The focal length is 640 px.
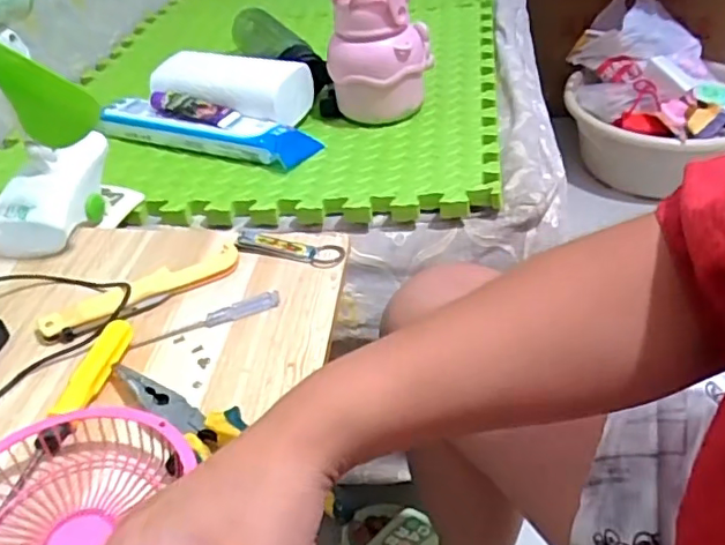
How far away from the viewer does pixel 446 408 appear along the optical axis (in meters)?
0.27

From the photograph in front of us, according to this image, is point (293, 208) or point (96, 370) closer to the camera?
point (96, 370)

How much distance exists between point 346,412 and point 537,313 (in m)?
0.09

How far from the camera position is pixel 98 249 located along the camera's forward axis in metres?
0.57

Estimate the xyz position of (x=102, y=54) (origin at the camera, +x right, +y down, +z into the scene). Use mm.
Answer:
(-417, -350, 1037)

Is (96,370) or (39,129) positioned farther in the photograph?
(39,129)

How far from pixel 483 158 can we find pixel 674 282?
425 millimetres

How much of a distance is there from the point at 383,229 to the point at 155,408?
0.997ft

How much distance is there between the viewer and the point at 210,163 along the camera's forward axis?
74.4cm

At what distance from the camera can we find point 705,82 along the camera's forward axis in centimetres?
131.9

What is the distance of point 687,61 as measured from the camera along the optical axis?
4.369 feet

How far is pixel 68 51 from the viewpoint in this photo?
95.8 centimetres

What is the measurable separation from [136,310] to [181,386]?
9.2 cm

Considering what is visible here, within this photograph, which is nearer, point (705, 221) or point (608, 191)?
point (705, 221)

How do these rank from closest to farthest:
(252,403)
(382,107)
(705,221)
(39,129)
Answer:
(705,221) < (252,403) < (39,129) < (382,107)

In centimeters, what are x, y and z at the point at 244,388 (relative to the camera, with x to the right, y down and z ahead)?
(-7.9, 7.8, 44.0)

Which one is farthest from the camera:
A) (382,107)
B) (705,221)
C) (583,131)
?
(583,131)

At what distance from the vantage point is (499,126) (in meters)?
0.76

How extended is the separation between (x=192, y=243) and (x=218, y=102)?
0.31m

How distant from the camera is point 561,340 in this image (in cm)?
27.2

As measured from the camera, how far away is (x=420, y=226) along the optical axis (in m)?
0.64

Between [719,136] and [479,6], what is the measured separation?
56.0cm
